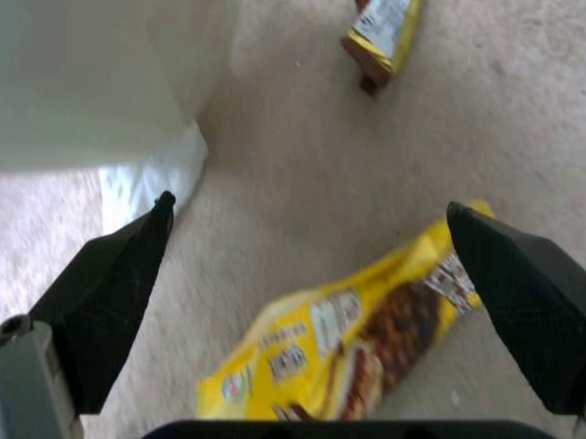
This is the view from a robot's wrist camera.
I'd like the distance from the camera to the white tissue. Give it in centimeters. 26.0 centimeters
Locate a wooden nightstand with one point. I can't tell, because I don't see any wooden nightstand.
